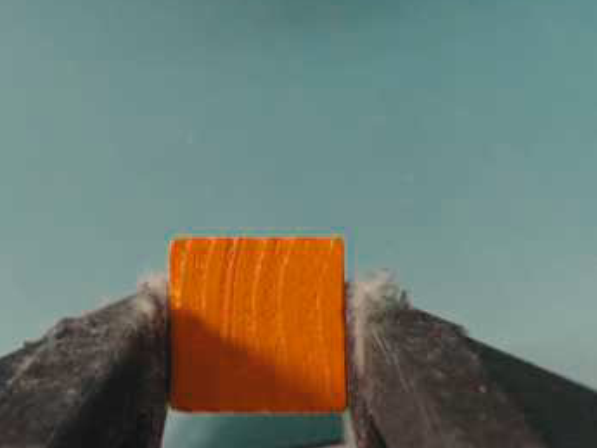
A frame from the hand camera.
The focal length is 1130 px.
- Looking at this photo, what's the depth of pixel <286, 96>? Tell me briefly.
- I'd estimate 0.335 m.
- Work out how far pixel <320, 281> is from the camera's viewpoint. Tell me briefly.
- Its depth is about 0.141 m.
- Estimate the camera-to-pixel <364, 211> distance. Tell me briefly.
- Its depth is about 0.333 m.
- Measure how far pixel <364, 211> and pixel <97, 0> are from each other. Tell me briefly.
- ~0.101 m
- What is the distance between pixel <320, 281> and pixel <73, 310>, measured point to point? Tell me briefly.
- It's about 0.208 m.
